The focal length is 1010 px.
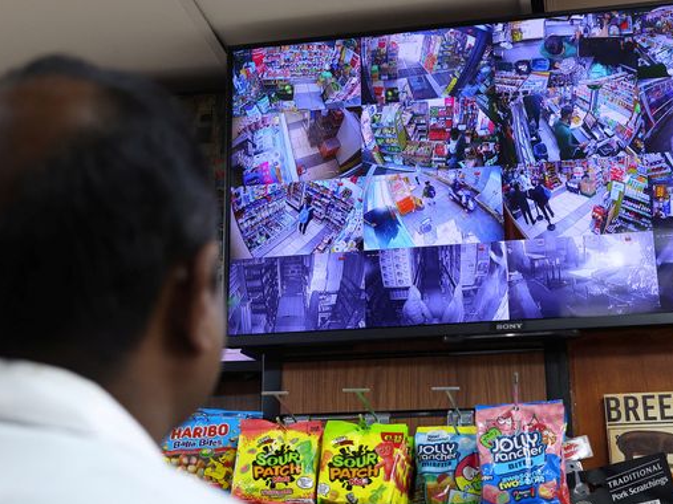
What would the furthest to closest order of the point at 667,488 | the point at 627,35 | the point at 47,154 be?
the point at 627,35
the point at 667,488
the point at 47,154

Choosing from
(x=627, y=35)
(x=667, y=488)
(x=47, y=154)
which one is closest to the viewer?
(x=47, y=154)

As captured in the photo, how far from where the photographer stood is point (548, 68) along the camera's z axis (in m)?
3.29

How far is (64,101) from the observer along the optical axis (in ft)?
2.22

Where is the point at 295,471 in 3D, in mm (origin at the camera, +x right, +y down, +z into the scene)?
(-120, 639, 2926)

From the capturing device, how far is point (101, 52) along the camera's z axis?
3.90 m

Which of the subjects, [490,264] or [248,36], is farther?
[248,36]

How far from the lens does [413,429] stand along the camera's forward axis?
10.6 feet

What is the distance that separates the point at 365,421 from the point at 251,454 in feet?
1.33

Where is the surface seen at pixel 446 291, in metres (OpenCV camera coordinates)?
(0.34, 0.12, 3.11)

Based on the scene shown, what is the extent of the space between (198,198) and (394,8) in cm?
297

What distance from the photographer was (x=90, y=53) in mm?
3904

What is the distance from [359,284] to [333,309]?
0.11 m

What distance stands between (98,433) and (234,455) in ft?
8.41

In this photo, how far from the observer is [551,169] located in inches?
124

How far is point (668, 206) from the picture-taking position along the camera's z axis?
3.04 m

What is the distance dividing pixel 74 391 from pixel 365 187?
2681mm

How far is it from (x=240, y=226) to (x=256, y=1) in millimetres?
811

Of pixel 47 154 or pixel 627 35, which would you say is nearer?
pixel 47 154

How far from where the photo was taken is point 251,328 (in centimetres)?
325

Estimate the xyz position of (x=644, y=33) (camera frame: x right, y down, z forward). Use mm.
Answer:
(990, -702, 3241)

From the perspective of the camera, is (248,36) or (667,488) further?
(248,36)

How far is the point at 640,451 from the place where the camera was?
3.03 meters
